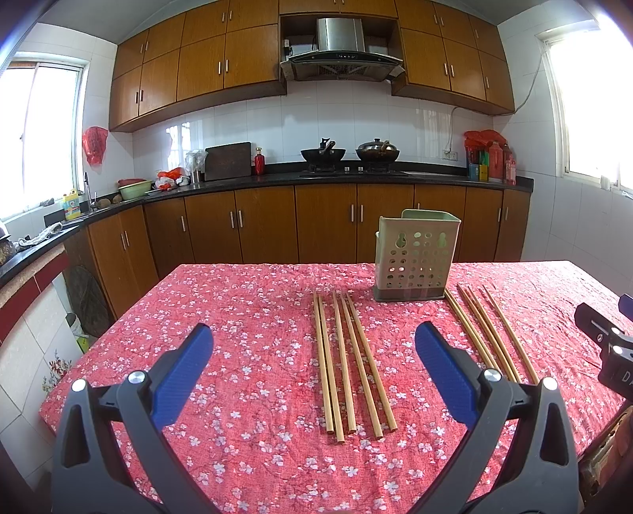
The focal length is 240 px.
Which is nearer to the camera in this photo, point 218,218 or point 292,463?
point 292,463

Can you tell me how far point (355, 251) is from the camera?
61.90 inches

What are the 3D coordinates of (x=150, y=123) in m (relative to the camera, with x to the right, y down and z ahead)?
(-1.562, -1.276, 1.652)

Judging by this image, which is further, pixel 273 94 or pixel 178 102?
pixel 273 94

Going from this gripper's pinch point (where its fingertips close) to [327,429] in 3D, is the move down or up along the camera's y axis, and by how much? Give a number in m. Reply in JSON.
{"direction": "down", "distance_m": 0.121}

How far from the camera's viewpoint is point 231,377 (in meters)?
0.247

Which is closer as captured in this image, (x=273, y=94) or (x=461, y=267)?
(x=461, y=267)

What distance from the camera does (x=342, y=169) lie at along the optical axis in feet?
5.364

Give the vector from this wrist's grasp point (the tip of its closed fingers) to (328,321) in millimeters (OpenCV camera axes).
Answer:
(20, 58, 220)

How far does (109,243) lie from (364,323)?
154.1cm

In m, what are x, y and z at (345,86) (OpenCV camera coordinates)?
(0.246, -1.428, 1.645)

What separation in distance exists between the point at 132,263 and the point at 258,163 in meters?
1.219

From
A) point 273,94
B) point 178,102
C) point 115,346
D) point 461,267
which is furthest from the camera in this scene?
point 273,94

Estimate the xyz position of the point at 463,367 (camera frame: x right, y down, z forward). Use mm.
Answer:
(53, 39, 69)

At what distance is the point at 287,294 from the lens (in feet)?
1.396

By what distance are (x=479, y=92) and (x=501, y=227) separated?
1122mm

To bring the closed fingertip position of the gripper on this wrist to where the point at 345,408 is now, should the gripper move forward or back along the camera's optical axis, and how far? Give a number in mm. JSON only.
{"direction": "forward", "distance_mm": 79}

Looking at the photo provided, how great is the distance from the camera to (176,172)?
1819mm

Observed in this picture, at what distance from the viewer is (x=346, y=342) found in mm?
304

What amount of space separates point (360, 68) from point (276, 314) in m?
1.816

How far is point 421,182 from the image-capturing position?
4.588 ft

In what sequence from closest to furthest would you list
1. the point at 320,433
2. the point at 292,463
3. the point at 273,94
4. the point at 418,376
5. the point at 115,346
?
the point at 292,463
the point at 320,433
the point at 418,376
the point at 115,346
the point at 273,94

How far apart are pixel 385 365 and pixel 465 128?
238.5cm

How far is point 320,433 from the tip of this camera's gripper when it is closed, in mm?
136

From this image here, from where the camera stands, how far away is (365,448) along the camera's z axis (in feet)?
0.534

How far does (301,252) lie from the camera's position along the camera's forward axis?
1573 millimetres

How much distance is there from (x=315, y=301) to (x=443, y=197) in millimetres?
1424
